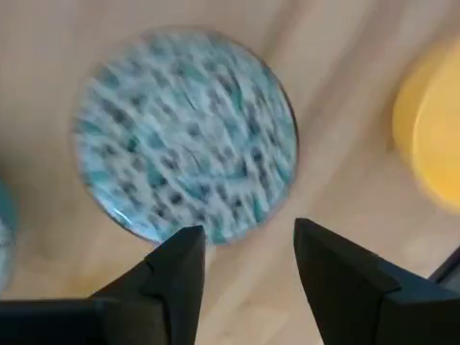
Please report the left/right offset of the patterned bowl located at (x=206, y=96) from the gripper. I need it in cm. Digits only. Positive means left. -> 1.7
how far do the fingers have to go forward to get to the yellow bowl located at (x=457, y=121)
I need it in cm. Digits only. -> 11.8
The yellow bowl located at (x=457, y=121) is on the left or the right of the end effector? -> right
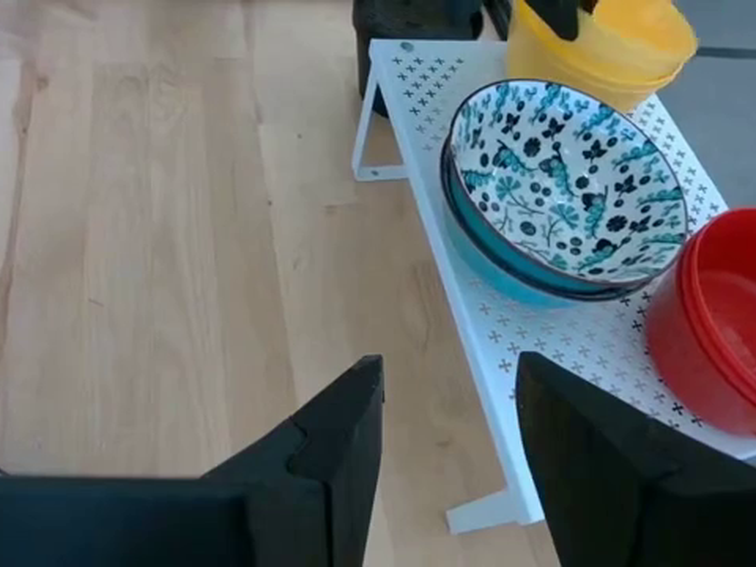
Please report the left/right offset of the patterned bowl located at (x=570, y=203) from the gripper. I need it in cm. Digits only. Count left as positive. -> -8.8
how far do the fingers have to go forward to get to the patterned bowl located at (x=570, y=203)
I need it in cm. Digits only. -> 19.0
